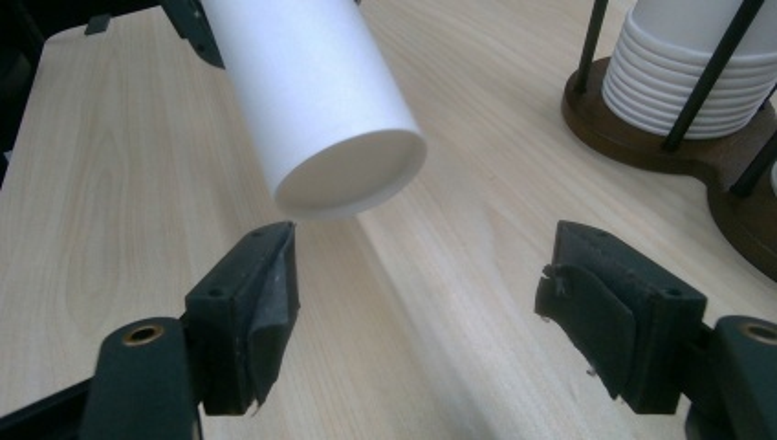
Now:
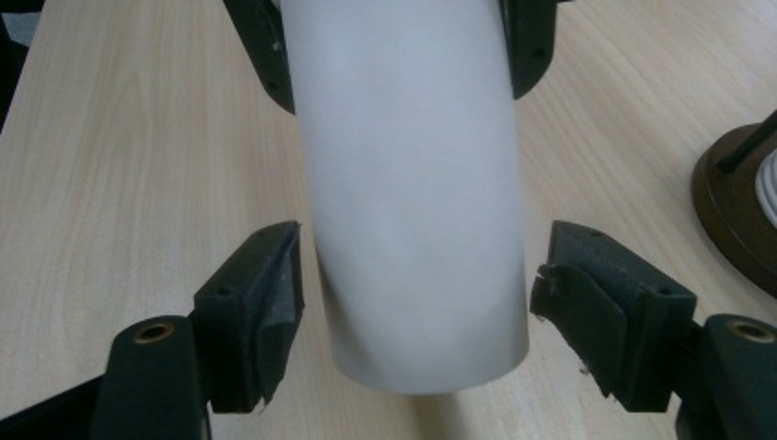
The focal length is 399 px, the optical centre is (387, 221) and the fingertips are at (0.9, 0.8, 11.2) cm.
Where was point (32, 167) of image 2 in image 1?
[29, 209]
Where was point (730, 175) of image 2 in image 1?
[584, 94]
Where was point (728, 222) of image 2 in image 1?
[593, 127]
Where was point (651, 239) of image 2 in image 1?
[537, 151]
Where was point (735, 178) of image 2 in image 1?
[588, 95]
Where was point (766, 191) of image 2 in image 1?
[610, 98]
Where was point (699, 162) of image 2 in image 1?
[564, 94]
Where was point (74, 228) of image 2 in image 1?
[68, 244]
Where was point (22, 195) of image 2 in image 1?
[23, 229]
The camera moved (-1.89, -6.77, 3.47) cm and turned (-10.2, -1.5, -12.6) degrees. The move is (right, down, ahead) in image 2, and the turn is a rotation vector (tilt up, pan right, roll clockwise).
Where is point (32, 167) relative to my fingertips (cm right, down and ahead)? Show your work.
Same point in image 1: (29, 209)
Lens distortion: small
Without the rotation = (29, 209) rotated by (10.2, 1.5, 12.6) degrees = (53, 59)
Parallax in y = 59 - 167 = -108 px
Pixels from centre = 59 - 221 = -162 px
Depth = (focal length * move down - pixels from centre * move ahead) / parallax = (399 * (-6.77) - (-162) * 3.47) / (-108) = (-2701.23 - (-562.14)) / (-108) = -2139.09 / (-108) = 19.8 cm
Right of the camera ~ -17.8 cm
Down from the camera ~ -2.7 cm
Offset = (right, down, depth) - fingertips = (-17.8, -2.7, 19.8) - (0.9, 0.8, 11.2) = (-18.7, -3.5, 8.6) cm
If I closed now, would that point be between the fingertips? no
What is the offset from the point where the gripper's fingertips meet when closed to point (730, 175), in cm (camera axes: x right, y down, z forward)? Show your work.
Same point in image 1: (584, 94)
Lens distortion: small
Without the rotation = (584, 94) rotated by (10.2, 1.5, 12.6) degrees = (644, 61)
Parallax in y = 61 - 175 = -114 px
Pixels from centre = 61 - 221 = -160 px
Depth = (focal length * move down - pixels from centre * move ahead) / parallax = (399 * (-6.77) - (-160) * 3.47) / (-114) = (-2701.23 - (-555.2)) / (-114) = -2146.03 / (-114) = 18.8 cm
Right of the camera = (x - centre x) * depth / focal length = (730 - 387) * 18.8 / 399 = 16.2 cm
Down from the camera = (y - centre y) * depth / focal length = (175 - 221) * 18.8 / 399 = -2.2 cm
Offset = (right, down, depth) - fingertips = (16.2, -2.2, 18.8) - (0.9, 0.8, 11.2) = (15.3, -3.0, 7.6) cm
If I closed now, would that point be between the fingertips? no
